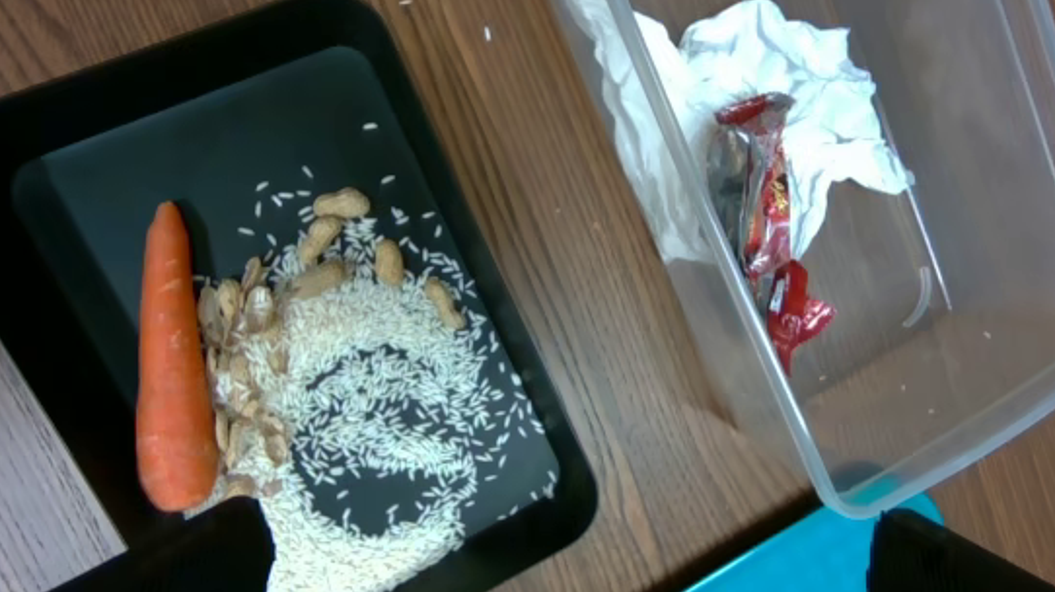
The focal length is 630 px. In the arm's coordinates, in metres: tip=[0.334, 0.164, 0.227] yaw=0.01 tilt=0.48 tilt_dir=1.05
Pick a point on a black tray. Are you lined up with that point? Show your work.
Black tray: at (53, 298)
Going straight down, the gripper lands at: (453, 355)
Offset right in the image: about -0.173 m
Offset up in the image: about 0.029 m
Image right, in the arm's axes = (cos(yaw), sin(yaw)) = (cos(0.01), sin(0.01)) = (1.000, 0.010)
Image up, in the arm's axes = (-sin(yaw), cos(yaw)) = (-0.010, 1.000)
Move = offset right * image right + offset up * image up = -0.173 * (1.000, 0.010) + 0.029 * (-0.010, 1.000) = (-0.173, 0.027) m
New position = tip + move = (0.334, 0.164) + (-0.173, 0.027) = (0.161, 0.191) m
Distance to move = sqrt((-0.173)^2 + 0.027^2) = 0.175 m
Lined up (within 0.02 m)? 0.175 >= 0.02, so no
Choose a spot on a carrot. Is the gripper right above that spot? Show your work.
Carrot: at (178, 456)
Going straight down, the gripper lands at: (453, 355)
Offset right in the image: about -0.118 m
Offset up in the image: about -0.038 m
Image right, in the arm's axes = (cos(yaw), sin(yaw)) = (cos(0.01), sin(0.01)) = (1.000, 0.010)
Image up, in the arm's axes = (-sin(yaw), cos(yaw)) = (-0.010, 1.000)
Move = offset right * image right + offset up * image up = -0.118 * (1.000, 0.010) + (-0.038) * (-0.010, 1.000) = (-0.118, -0.039) m
New position = tip + move = (0.334, 0.164) + (-0.118, -0.039) = (0.216, 0.125) m
Distance to move = sqrt((-0.118)^2 + (-0.039)^2) = 0.124 m
Lined up (within 0.02 m)? 0.124 >= 0.02, so no
